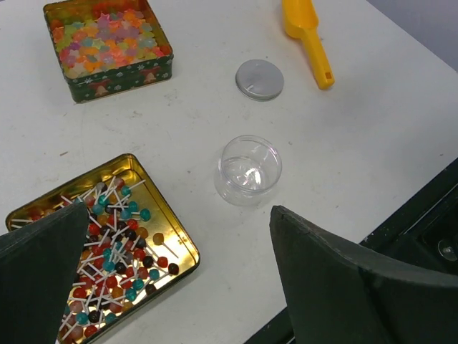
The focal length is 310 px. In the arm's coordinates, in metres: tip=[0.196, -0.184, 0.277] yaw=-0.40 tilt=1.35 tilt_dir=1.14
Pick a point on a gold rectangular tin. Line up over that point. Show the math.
Gold rectangular tin: pixel (180, 242)
Going straight down, the gripper lands at: (162, 283)
Error right in the image: about 0.022 m
Error up in the image: about 0.051 m
Image right, in the arm's axes = (cos(yaw), sin(yaw)) = (cos(-0.40), sin(-0.40)) = (0.921, -0.389)
Image up, in the arm's axes = (-sin(yaw), cos(yaw)) = (0.389, 0.921)
Move = error right * image right + error up * image up = 0.022 * (0.921, -0.389) + 0.051 * (0.389, 0.921) = (0.040, 0.038) m
New position = tip + move = (0.196, -0.184) + (0.040, 0.038) = (0.236, -0.146) m
Length of the move = sqrt(0.040^2 + 0.038^2) = 0.055 m
Lined up to begin with (within 0.02 m)? 0.055 >= 0.02, so no
